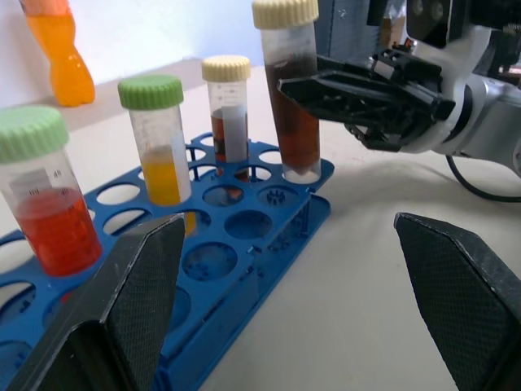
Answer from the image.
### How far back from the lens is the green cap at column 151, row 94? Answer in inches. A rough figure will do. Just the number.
7

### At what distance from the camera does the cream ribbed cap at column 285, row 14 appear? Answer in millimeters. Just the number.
179

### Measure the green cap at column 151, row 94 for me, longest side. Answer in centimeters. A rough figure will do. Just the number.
3

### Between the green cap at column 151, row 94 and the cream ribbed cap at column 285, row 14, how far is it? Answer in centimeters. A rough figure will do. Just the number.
9

